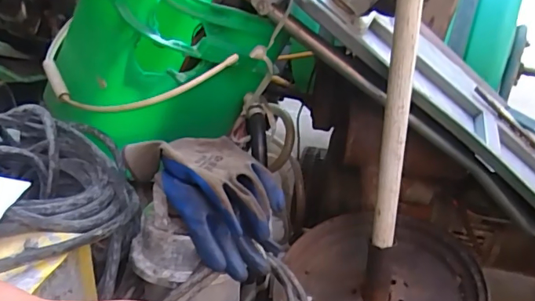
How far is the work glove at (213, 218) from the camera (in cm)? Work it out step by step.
Edges: (157, 140), (266, 272)
True span ≈ 19.7 cm
Apparent span = √((266 - 157)² + (272 - 140)²) = 171 px
Focal length ≈ 470 px
Distance from the camera = focal length × true span / apparent span = 470 × 19.7 / 171 = 54.1 cm
